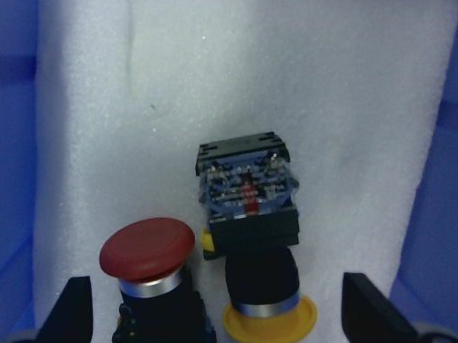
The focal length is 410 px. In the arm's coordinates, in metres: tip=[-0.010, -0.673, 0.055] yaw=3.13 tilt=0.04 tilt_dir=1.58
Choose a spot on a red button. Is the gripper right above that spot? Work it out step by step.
Red button: at (148, 249)
Spot straight below the gripper: (206, 236)
Error right in the image: about -0.027 m
Error up in the image: about 0.008 m (measured in the arm's xy plane; from this camera angle, the point appears below the landing spot)
Image right, in the arm's axes = (cos(yaw), sin(yaw)) = (cos(3.13), sin(3.13)) = (-1.000, 0.012)
Image up, in the arm's axes = (-sin(yaw), cos(yaw)) = (-0.012, -1.000)
Move = error right * image right + error up * image up = -0.027 * (-1.000, 0.012) + 0.008 * (-0.012, -1.000) = (0.027, -0.008) m
New position = tip + move = (-0.010, -0.673) + (0.027, -0.008) = (0.017, -0.681) m
Length of the move = sqrt(0.027^2 + (-0.008)^2) = 0.028 m
Lined up (within 0.02 m)? 0.028 >= 0.02, so no
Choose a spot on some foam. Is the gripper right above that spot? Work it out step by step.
Foam: at (180, 44)
Spot straight below the gripper: (206, 236)
Error right in the image: about -0.011 m
Error up in the image: about 0.096 m
Image right, in the arm's axes = (cos(yaw), sin(yaw)) = (cos(3.13), sin(3.13)) = (-1.000, 0.012)
Image up, in the arm's axes = (-sin(yaw), cos(yaw)) = (-0.012, -1.000)
Move = error right * image right + error up * image up = -0.011 * (-1.000, 0.012) + 0.096 * (-0.012, -1.000) = (0.010, -0.096) m
New position = tip + move = (-0.010, -0.673) + (0.010, -0.096) = (0.000, -0.769) m
Length of the move = sqrt(0.010^2 + (-0.096)^2) = 0.097 m
Lined up (within 0.02 m)? 0.097 >= 0.02, so no
